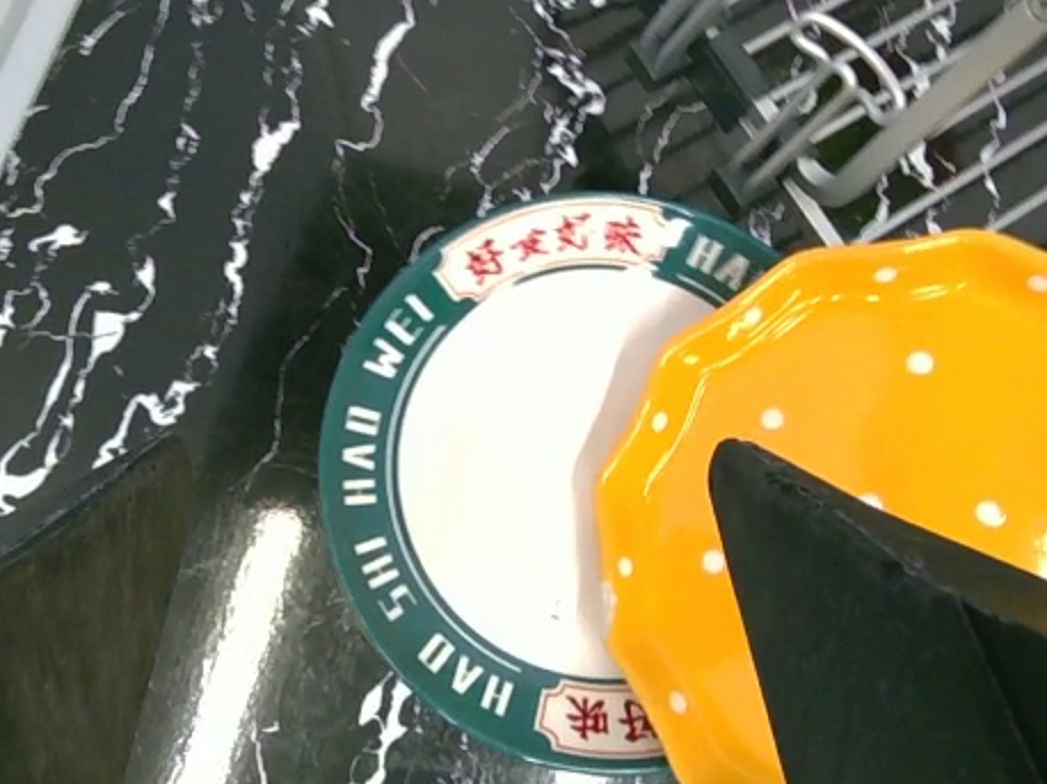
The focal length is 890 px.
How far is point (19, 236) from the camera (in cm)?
39.1
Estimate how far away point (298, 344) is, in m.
0.385
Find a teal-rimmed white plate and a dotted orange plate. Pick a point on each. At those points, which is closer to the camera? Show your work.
Teal-rimmed white plate: at (494, 373), depth ~ 32.7 cm
Dotted orange plate: at (997, 392), depth ~ 27.1 cm
Compare the depths: 27.1 < 32.7
Closer to the camera: dotted orange plate
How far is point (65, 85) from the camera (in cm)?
40.8
